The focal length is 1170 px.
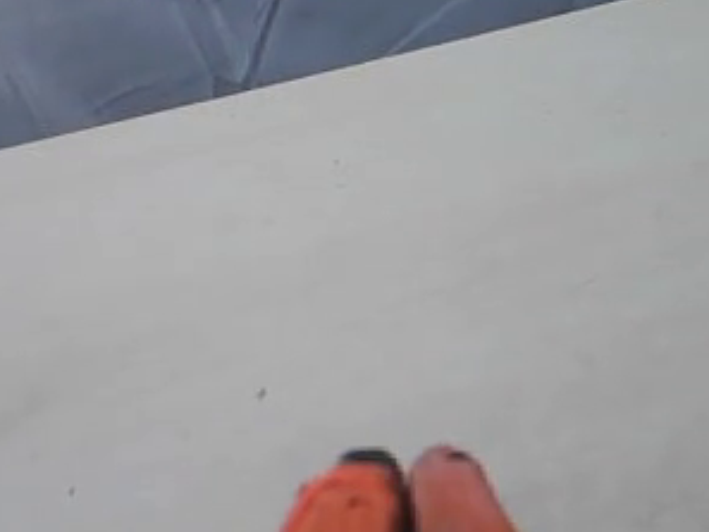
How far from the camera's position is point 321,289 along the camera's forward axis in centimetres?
55.3

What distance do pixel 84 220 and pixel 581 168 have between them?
25.8 centimetres

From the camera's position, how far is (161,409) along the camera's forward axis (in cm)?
50.7

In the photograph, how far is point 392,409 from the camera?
49.4 centimetres

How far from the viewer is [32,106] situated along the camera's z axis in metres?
0.804

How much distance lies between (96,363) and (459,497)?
44.5 centimetres

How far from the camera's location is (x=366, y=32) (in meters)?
0.837

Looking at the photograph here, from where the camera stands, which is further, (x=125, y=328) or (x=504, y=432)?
(x=125, y=328)

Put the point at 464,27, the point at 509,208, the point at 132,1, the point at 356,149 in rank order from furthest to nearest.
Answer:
the point at 464,27 > the point at 132,1 > the point at 356,149 > the point at 509,208

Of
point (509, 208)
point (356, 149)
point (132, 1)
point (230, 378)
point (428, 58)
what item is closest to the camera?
point (230, 378)

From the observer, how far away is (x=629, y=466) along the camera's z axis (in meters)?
0.459

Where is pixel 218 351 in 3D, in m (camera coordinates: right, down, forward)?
(-0.061, 0.038, 0.529)

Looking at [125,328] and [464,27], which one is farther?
[464,27]

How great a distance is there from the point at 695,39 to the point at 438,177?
196mm

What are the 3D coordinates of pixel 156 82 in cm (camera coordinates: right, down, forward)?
(-13.8, -12.8, 81.9)

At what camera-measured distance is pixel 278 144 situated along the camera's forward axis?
64.4 cm

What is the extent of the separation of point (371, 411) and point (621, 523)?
11.3 centimetres

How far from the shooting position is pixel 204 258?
579mm

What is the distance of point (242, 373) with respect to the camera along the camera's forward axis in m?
0.518

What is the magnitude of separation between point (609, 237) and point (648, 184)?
45 mm

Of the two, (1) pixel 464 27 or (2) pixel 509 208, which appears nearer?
(2) pixel 509 208

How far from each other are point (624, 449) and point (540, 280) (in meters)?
0.104

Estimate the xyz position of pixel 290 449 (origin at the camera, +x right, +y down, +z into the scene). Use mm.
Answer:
(-26, 75, 483)
